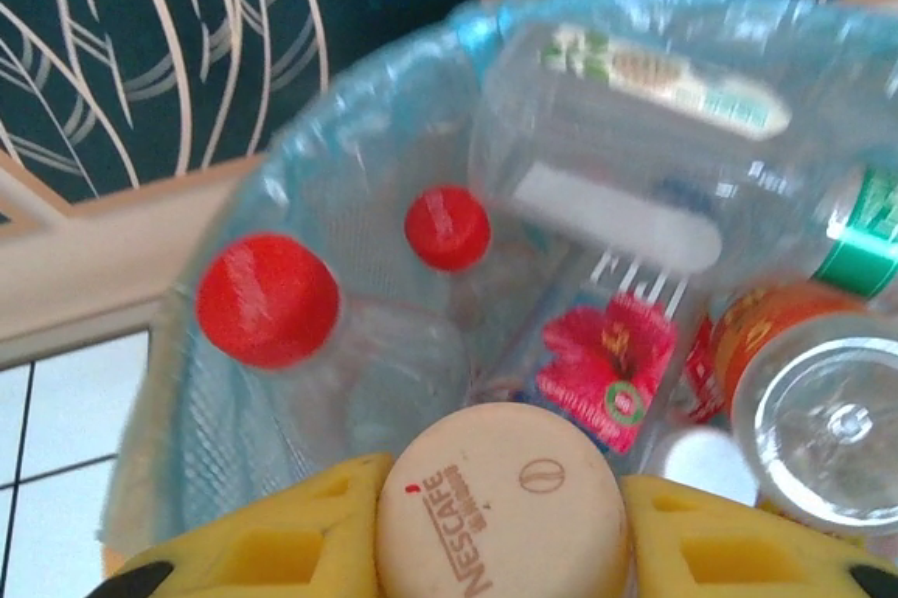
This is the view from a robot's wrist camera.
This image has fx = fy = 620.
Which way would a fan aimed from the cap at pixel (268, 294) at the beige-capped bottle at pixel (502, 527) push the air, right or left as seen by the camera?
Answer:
right
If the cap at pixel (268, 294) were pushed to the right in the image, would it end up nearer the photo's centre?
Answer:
yes
